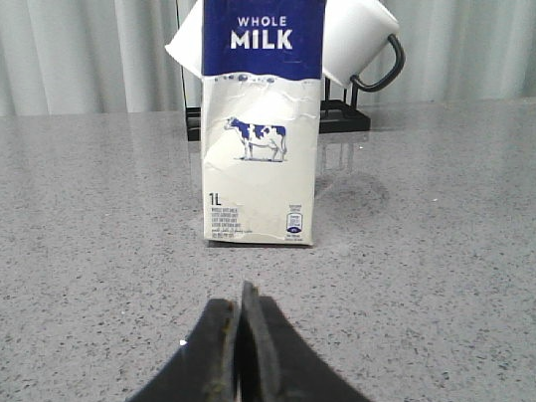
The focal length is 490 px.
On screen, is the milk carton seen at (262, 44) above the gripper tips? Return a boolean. True
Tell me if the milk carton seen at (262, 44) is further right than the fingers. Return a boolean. True
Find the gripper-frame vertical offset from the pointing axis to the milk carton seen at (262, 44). 6.7 cm up
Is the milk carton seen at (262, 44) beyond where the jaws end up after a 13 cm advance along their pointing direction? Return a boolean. True
